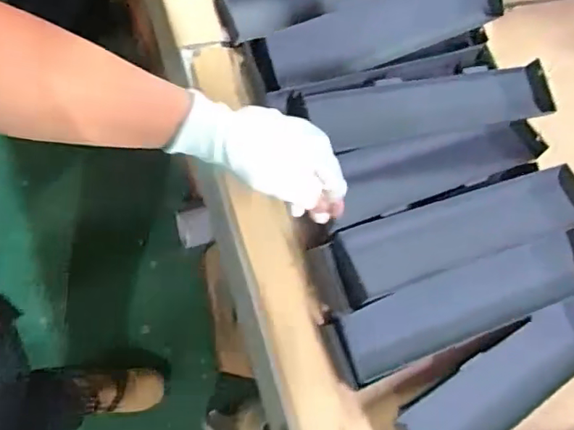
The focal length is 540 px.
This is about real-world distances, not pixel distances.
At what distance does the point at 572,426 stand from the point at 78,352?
38.17 inches

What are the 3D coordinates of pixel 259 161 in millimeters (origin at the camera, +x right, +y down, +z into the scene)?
(-21, -41, 416)

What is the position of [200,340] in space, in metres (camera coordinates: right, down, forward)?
(-0.200, 0.289, 1.231)

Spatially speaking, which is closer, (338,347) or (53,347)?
(338,347)

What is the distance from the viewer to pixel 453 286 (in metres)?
0.620

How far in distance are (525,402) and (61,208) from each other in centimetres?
103.3

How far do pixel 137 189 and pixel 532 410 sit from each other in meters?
0.946

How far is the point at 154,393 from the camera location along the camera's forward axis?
1161 millimetres

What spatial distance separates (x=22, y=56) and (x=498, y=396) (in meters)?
0.580

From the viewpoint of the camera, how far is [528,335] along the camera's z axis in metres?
0.643

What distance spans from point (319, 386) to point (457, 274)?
20.2 cm

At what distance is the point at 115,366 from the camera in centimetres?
120.1

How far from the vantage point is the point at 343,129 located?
59.7 centimetres

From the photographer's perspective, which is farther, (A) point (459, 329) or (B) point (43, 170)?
(B) point (43, 170)

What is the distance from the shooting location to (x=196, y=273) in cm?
127.5

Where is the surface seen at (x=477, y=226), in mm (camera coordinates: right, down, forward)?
(220, 14, 633)

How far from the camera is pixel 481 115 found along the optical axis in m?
0.666

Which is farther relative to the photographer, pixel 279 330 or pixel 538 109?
pixel 538 109

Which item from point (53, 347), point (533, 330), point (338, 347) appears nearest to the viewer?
point (338, 347)

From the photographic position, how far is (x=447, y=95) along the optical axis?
665mm

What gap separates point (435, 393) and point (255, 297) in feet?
0.740

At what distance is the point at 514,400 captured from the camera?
623 millimetres

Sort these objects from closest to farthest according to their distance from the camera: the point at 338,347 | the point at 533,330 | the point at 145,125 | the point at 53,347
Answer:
the point at 145,125, the point at 338,347, the point at 533,330, the point at 53,347
